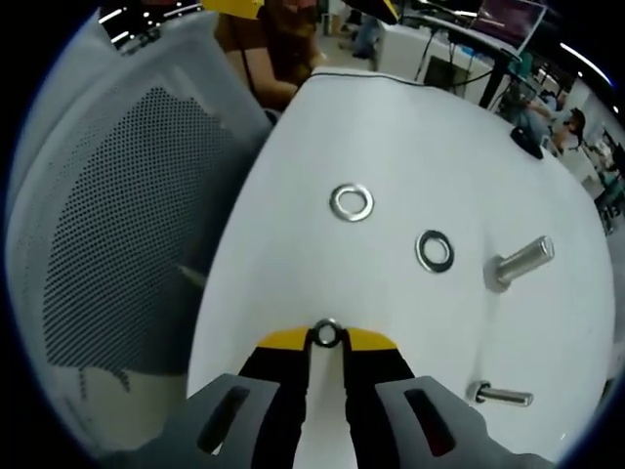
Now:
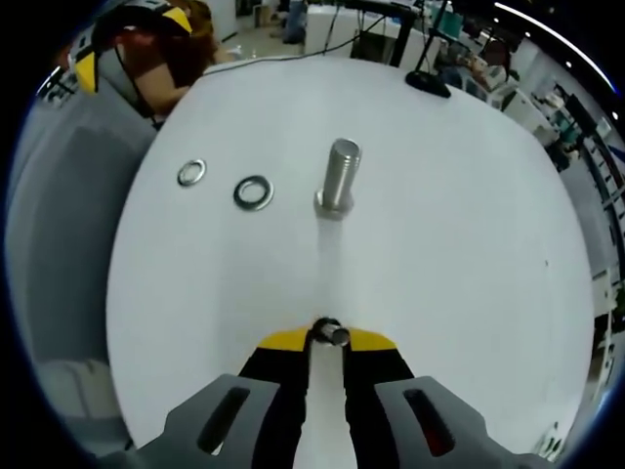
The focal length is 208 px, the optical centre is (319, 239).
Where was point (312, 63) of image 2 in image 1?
[434, 96]
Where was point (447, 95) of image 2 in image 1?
[540, 157]
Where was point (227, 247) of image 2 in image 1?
[412, 314]
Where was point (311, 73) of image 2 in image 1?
[440, 109]
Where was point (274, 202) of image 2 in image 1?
[455, 267]
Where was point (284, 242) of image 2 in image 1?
[464, 313]
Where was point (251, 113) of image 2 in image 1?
[404, 143]
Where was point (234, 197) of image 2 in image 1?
[418, 253]
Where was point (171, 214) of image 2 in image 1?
[328, 253]
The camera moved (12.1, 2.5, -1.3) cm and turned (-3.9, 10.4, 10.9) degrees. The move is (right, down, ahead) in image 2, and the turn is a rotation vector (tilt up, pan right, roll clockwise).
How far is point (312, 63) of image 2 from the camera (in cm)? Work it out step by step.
Same point in image 1: (434, 96)
Lens distortion: too large to triangulate
Depth ~ 29.6 cm
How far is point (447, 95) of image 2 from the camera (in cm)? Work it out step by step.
Same point in image 1: (540, 157)
Lens distortion: too large to triangulate
Depth ~ 29.5 cm
